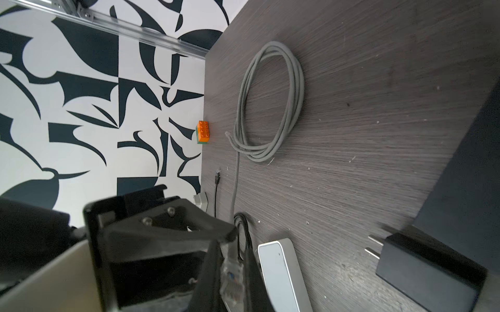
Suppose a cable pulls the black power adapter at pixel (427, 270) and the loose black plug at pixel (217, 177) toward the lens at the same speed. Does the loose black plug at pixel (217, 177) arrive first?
no
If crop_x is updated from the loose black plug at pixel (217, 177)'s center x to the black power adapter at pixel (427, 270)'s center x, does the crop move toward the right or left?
right
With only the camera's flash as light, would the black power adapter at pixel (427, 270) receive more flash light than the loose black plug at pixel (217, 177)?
yes
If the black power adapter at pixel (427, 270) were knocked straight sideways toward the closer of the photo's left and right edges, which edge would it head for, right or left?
right
